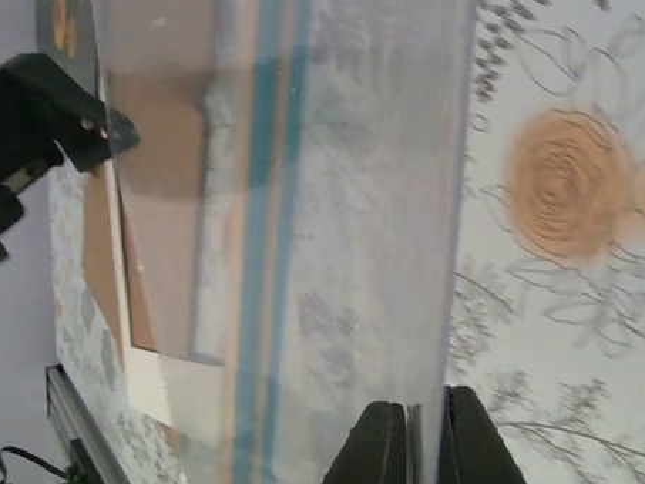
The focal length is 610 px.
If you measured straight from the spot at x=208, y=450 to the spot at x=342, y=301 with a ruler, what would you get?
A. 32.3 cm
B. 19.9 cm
B
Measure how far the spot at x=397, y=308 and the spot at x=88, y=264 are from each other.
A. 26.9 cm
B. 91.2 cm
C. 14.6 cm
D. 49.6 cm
D
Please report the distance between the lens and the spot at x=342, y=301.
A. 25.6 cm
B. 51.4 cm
A
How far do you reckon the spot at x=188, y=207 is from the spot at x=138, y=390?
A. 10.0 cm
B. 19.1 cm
B
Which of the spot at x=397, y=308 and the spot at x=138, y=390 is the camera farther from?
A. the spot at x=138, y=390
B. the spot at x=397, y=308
A
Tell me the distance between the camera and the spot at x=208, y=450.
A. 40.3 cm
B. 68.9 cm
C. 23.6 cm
A
